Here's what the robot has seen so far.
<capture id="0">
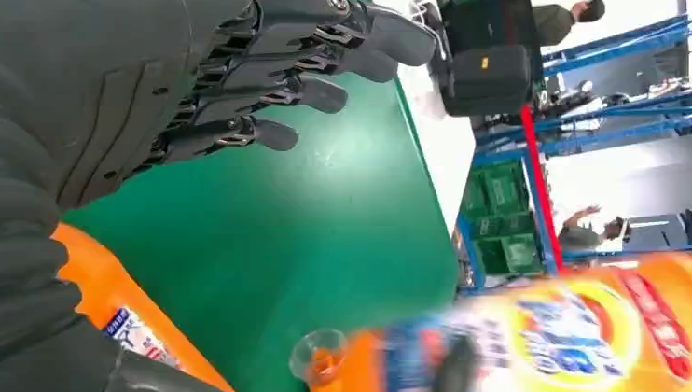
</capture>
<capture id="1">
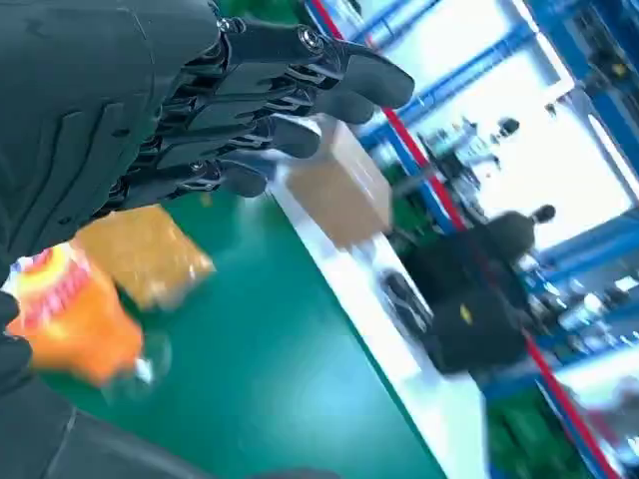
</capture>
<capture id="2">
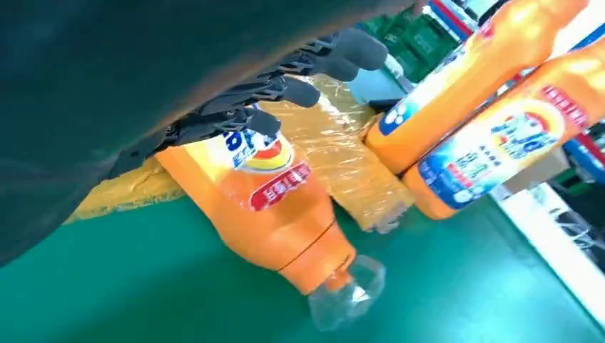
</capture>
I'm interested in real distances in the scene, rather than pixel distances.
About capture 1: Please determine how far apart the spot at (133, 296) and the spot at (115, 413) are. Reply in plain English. The spot at (115, 413) lies at a distance from the spot at (133, 296) of about 10.4 centimetres.
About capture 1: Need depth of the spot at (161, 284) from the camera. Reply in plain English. In camera coordinates, the spot at (161, 284) has a depth of 40.3 centimetres.
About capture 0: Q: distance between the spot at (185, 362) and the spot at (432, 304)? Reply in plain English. Going straight from the spot at (185, 362) to the spot at (432, 304) covers 57.0 centimetres.
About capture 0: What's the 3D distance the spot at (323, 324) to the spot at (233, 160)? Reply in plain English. Between the spot at (323, 324) and the spot at (233, 160), the distance is 20.9 centimetres.
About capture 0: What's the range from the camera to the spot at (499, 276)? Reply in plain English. The depth of the spot at (499, 276) is 275.3 centimetres.
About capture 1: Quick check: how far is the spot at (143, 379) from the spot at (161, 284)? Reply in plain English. Between the spot at (143, 379) and the spot at (161, 284), the distance is 9.1 centimetres.
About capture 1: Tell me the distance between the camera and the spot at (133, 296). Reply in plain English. The depth of the spot at (133, 296) is 38.0 centimetres.
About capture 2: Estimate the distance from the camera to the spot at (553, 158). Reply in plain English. The camera is separated from the spot at (553, 158) by 52.6 centimetres.
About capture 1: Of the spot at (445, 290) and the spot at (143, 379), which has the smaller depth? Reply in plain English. Of the spot at (445, 290) and the spot at (143, 379), the lower depth value goes to the spot at (143, 379).
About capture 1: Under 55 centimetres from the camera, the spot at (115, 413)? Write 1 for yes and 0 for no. 1
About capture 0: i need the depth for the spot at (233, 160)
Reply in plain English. The spot at (233, 160) sits 35.3 centimetres from the camera.
